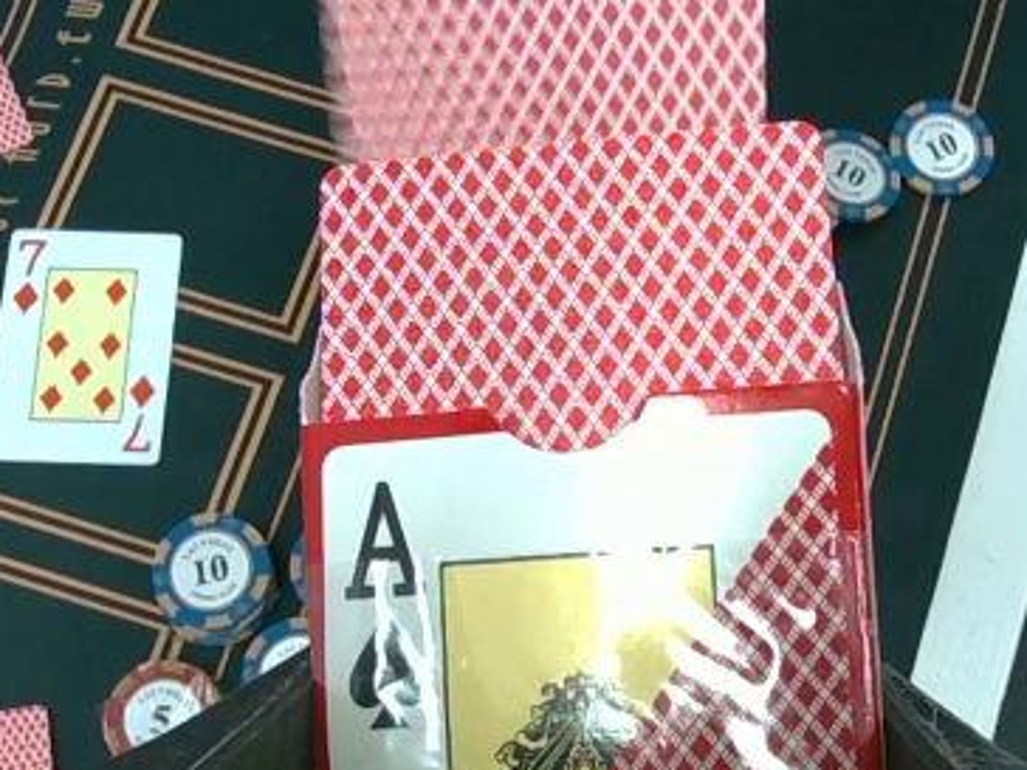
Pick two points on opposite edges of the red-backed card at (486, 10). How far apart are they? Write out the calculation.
Real span ≈ 5.5 cm
Edges: (322, 13), (762, 5)
Span in pixels = √((762 − 322)² + (13 − 5)²) = 440 px
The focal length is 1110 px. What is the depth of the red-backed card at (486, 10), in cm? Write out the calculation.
Depth = focal length × real span ÷ span in pixels = 1110 × 5.5 ÷ 440 = 13.9 cm
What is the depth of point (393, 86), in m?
0.140
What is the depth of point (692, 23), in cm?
13.7
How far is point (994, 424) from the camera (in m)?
0.410
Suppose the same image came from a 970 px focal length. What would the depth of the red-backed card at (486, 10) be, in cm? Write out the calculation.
Depth = focal length × real span ÷ span in pixels = 970 × 5.5 ÷ 440 = 12.1 cm
